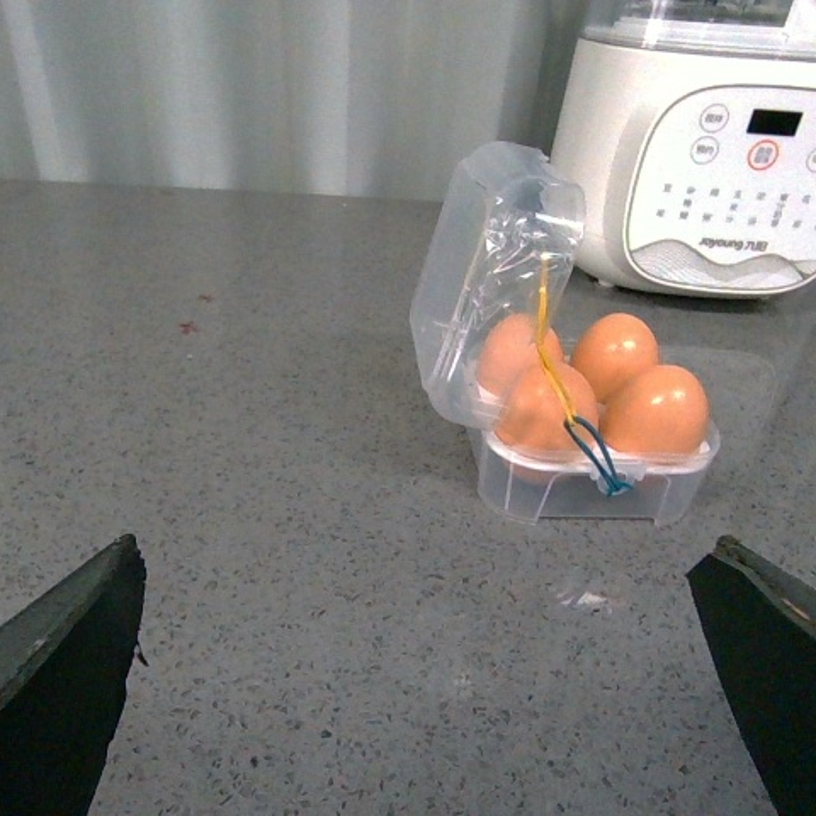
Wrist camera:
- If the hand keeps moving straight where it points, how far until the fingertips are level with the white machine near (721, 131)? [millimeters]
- Approx. 373 millimeters.
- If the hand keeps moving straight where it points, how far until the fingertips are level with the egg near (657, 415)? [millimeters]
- Approx. 149 millimeters.
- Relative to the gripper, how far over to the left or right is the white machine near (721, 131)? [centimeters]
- 22 centimeters to the right or so.
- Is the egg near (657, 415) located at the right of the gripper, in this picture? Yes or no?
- yes
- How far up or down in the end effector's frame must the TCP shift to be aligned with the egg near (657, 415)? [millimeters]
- Move the gripper 60 millimeters down.
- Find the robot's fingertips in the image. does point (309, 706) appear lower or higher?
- In the image, point (309, 706) appears lower than the robot's fingertips.
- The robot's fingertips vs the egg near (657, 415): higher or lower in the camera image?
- The robot's fingertips are lower in the camera image.
